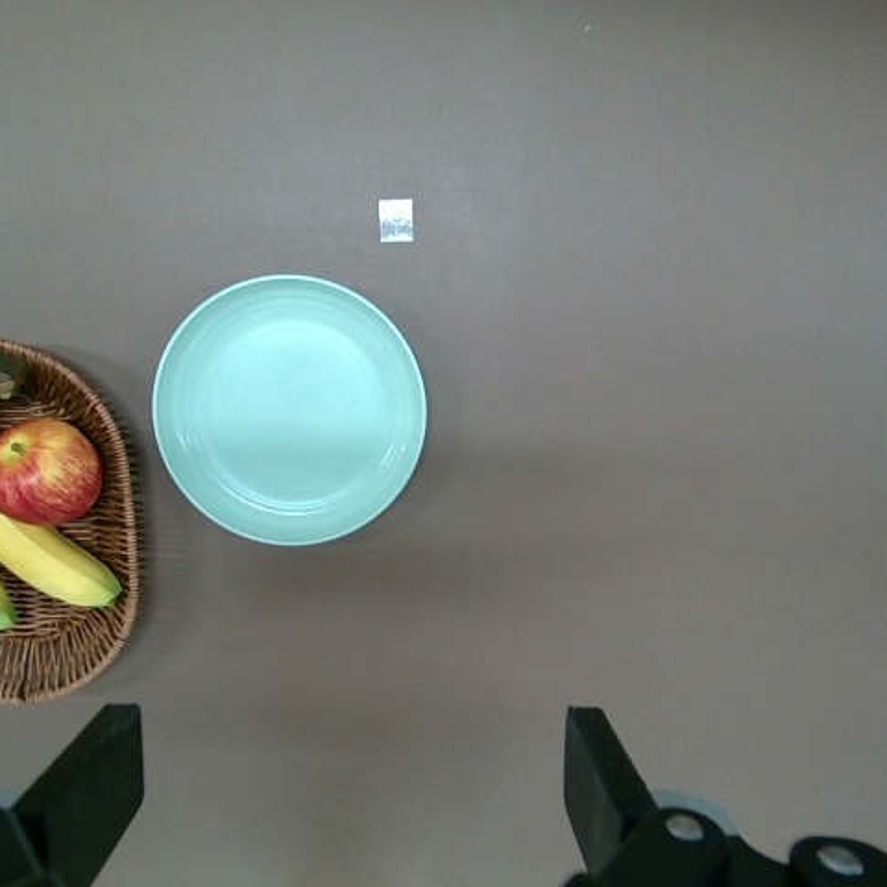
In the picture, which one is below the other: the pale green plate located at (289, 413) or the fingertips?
The fingertips.
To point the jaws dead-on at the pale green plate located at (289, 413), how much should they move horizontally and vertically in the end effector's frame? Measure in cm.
Left: 7.4 centimetres and up: 5.8 centimetres.
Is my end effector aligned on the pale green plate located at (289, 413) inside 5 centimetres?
No.
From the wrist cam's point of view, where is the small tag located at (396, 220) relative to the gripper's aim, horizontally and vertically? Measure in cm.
Right: 0.6 centimetres and up: 19.8 centimetres.
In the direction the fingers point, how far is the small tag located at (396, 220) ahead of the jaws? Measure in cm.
37.3 centimetres.
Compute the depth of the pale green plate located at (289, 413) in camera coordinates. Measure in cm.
53.7 centimetres.
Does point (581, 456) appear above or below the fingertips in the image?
Above.
